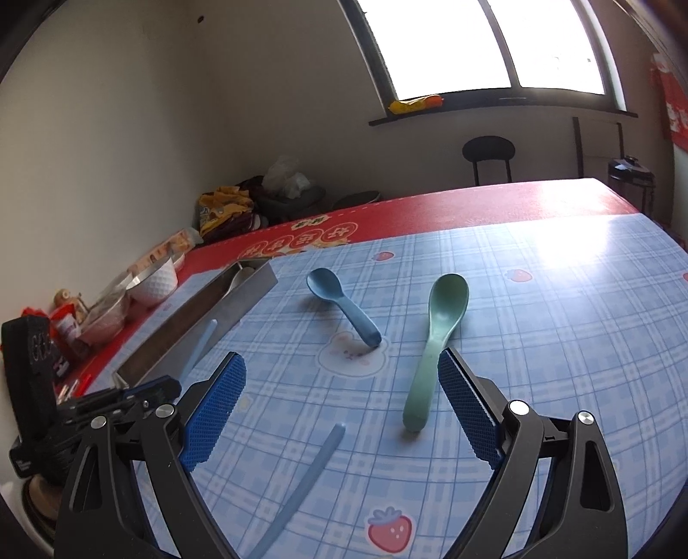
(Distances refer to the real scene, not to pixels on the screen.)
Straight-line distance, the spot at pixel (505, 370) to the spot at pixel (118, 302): 27.5 inches.
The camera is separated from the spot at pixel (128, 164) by 28.9 inches.
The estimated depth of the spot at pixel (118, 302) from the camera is 18.0 inches.
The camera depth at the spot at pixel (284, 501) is 5.0 inches.
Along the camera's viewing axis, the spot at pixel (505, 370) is 6.2 inches out.
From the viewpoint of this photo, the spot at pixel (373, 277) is 12.6 inches away.
